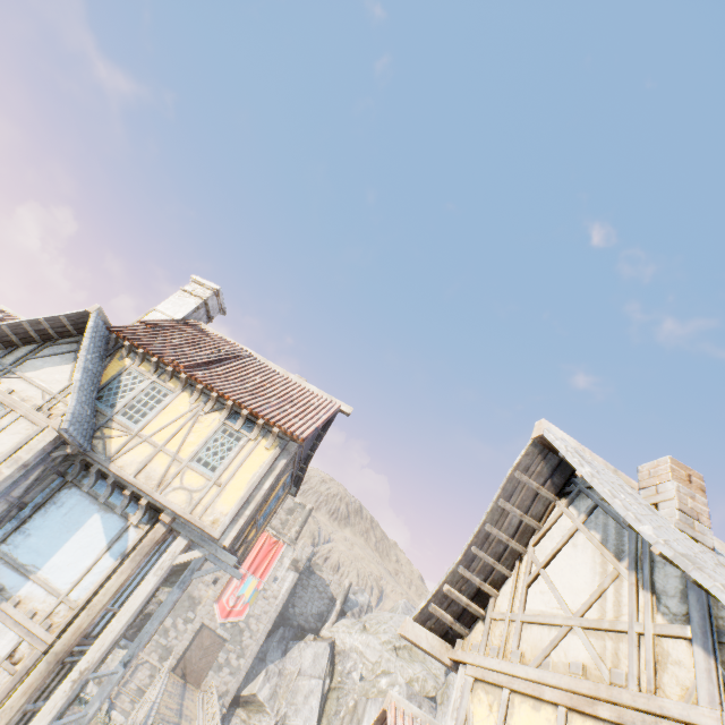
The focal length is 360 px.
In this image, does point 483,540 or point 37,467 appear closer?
point 483,540

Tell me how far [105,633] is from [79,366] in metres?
6.01

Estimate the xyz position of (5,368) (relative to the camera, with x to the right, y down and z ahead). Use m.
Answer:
(-9.50, 0.17, 9.63)

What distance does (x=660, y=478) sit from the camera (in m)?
4.95

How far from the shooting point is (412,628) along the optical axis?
5.57m

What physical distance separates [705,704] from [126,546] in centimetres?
1010

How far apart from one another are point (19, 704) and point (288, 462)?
647cm

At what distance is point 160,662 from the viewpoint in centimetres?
3231

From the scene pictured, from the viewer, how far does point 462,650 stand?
5.39m

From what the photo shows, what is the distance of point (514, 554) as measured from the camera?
18.1 ft

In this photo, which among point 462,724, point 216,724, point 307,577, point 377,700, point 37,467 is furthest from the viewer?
point 307,577

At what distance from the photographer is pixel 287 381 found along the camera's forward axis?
13.4 m

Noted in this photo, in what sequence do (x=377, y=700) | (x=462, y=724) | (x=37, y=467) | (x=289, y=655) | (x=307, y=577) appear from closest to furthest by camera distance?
(x=462, y=724) → (x=37, y=467) → (x=377, y=700) → (x=289, y=655) → (x=307, y=577)

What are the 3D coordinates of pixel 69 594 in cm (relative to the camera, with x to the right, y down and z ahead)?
(-629, 498, 779)

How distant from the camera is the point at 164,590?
117 ft

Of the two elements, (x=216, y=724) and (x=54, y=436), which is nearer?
(x=54, y=436)

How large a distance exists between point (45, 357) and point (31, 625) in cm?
644

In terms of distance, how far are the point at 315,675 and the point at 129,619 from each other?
37.3m

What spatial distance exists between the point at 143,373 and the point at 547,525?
10.6m

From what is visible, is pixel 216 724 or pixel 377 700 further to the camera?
pixel 377 700

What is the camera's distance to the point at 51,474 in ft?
28.7

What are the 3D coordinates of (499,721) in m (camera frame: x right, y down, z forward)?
(1.60, 4.19, 4.24)

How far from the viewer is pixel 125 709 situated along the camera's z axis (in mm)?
30172
